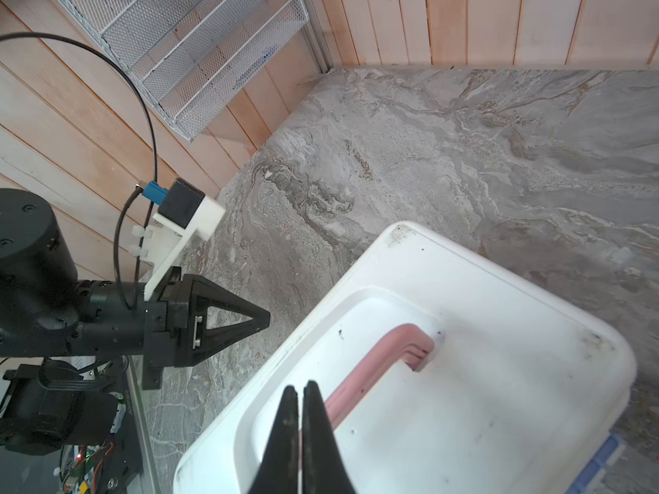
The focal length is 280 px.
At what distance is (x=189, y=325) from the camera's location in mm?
209

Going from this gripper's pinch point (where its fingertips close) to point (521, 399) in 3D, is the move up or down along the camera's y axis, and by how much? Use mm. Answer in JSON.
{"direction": "down", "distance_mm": 18}

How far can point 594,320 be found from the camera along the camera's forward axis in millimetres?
149

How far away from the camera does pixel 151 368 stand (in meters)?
0.187

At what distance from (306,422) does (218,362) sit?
34.6cm

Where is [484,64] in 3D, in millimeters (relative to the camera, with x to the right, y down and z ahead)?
(253, -286, 490)

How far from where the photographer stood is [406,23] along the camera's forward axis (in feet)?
1.720

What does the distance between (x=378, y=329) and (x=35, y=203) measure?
0.229 metres

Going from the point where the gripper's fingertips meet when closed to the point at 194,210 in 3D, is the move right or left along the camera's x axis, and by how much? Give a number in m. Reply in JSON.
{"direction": "left", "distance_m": 0.095}

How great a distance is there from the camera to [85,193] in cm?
49.6

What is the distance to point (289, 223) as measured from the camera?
0.455m

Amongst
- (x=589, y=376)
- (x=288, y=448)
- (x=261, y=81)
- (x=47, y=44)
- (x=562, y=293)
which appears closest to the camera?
(x=288, y=448)

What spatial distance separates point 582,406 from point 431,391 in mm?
59

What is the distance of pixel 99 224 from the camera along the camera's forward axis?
0.533m

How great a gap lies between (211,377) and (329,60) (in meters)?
0.726

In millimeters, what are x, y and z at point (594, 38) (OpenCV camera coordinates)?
(329, -245, 389)

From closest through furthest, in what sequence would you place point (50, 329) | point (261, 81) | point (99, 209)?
point (50, 329)
point (99, 209)
point (261, 81)

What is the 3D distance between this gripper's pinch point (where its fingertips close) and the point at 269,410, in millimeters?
130

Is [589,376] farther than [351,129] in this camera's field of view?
No

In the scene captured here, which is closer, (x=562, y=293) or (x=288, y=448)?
(x=288, y=448)

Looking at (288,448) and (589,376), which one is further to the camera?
(589,376)

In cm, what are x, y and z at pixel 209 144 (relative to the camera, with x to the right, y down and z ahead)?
(-28.8, -22.9, 62.2)

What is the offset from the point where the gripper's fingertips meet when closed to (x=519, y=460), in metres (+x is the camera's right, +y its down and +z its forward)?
(0.095, 0.038, 0.039)

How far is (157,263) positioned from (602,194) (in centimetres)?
41.5

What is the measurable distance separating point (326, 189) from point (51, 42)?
504 millimetres

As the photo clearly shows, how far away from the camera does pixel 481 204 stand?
0.343 m

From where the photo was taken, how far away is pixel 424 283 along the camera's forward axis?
0.610 feet
